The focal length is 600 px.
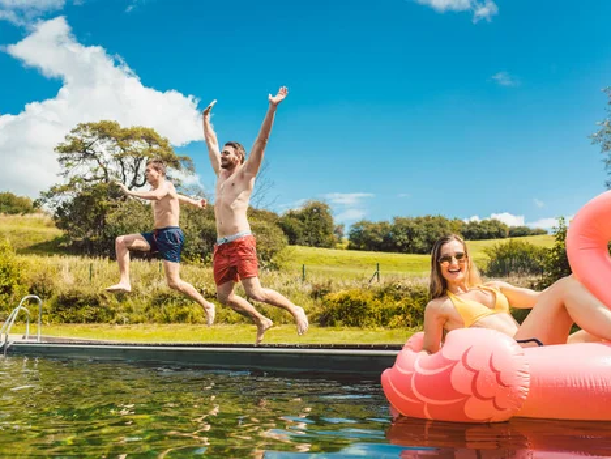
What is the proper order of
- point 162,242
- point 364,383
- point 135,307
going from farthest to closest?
point 135,307, point 162,242, point 364,383

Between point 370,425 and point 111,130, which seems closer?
point 370,425

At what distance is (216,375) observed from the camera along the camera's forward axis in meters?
6.66

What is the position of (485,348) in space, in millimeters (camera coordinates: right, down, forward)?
(1030, 681, 3473)

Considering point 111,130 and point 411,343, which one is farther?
point 111,130

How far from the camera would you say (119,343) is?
30.5ft

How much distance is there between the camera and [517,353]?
11.5 ft

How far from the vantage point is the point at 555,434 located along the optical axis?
11.0 feet

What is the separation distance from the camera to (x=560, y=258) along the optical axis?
1466 cm

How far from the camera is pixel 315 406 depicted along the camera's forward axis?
178 inches

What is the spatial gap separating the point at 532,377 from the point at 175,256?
184 inches

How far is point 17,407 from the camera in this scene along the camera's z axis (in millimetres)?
4479

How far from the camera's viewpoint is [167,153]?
3984 centimetres

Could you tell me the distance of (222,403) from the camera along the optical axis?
4654mm

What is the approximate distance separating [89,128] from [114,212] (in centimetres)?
813

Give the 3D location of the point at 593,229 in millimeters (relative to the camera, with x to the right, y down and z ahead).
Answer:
(1856, 0, 3907)

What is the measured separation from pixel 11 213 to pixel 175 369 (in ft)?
176

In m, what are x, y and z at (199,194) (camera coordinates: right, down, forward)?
(-6.07, -2.01, 34.47)

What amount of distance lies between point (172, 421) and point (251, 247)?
9.00 feet

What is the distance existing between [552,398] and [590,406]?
0.71 ft

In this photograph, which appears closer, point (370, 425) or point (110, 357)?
point (370, 425)

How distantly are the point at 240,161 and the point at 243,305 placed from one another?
1.58m

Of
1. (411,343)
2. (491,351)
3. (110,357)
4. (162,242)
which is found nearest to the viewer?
(491,351)
